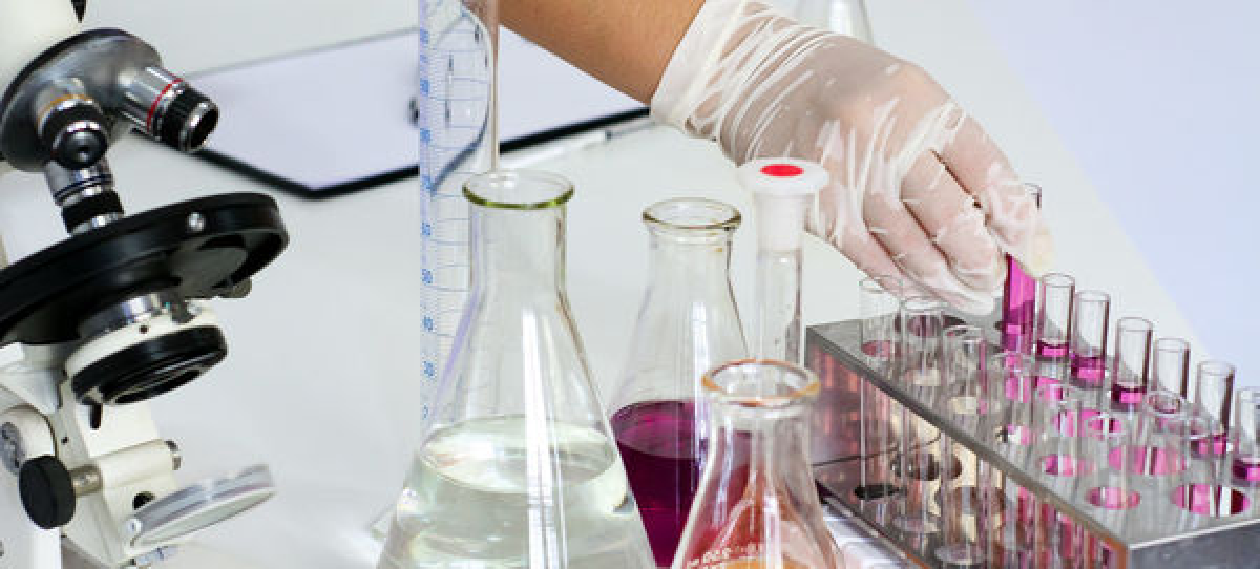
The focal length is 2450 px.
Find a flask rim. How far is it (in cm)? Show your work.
Pixel: (765, 391)
Opposite edges: (702, 383), (820, 385)
Size in the image = √((820 − 702)² + (385 − 383)²) = 118 px
Real size ≈ 4.2 cm
Depth = focal length × real size ÷ size in the image = 2450 × 4.2 ÷ 118 = 87.2 cm
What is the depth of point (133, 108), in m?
0.928
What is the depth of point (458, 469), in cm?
94.2
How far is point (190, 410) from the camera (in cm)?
129.7
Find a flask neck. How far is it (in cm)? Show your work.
Pixel: (519, 250)
Opposite edges: (473, 244), (563, 255)
Size in the image = √((563 − 473)² + (255 − 244)²) = 91 px
Real size ≈ 3.5 cm
Depth = focal length × real size ÷ size in the image = 2450 × 3.5 ÷ 91 = 94.2 cm
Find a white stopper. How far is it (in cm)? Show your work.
Pixel: (782, 198)
Opposite edges: (778, 250), (786, 158)
Size in the image = √((786 − 778)² + (250 − 158)²) = 92 px
Real size ≈ 3.5 cm
Depth = focal length × real size ÷ size in the image = 2450 × 3.5 ÷ 92 = 93.2 cm
